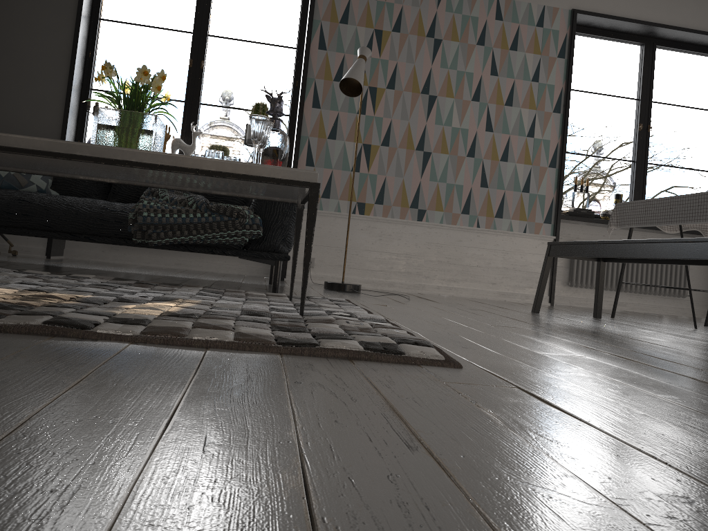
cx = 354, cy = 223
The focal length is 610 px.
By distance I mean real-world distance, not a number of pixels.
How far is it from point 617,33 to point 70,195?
491 centimetres

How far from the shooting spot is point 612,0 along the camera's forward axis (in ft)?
18.1

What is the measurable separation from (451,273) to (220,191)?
2.94 meters

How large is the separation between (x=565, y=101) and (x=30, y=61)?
4.40m

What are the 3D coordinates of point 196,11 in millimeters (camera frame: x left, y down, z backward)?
(1324, -1779, -5127)

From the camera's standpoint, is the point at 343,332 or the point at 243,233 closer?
the point at 343,332

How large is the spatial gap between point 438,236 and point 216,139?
104ft

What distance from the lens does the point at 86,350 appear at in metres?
1.17

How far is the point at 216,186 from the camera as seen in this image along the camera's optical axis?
2.42 metres

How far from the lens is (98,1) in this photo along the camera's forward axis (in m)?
5.01

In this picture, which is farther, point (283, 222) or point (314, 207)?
point (283, 222)

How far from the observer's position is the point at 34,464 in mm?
579

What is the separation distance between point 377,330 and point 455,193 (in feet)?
11.7

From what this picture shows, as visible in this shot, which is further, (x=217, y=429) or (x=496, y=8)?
(x=496, y=8)

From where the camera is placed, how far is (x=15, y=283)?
7.19ft

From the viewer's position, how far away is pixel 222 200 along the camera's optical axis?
3780 mm

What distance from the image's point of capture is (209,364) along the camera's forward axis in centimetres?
115

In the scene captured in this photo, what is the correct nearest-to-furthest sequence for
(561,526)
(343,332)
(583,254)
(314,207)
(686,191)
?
(561,526)
(343,332)
(314,207)
(583,254)
(686,191)

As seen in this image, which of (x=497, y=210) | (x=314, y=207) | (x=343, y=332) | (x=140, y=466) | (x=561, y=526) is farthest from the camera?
(x=497, y=210)

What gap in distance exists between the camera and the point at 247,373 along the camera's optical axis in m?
1.10

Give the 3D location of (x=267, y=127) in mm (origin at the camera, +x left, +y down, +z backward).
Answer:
(341, -381, -2426)

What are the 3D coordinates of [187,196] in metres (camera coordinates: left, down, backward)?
(0.91, -0.15, -3.35)

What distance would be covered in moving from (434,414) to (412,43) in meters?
4.66
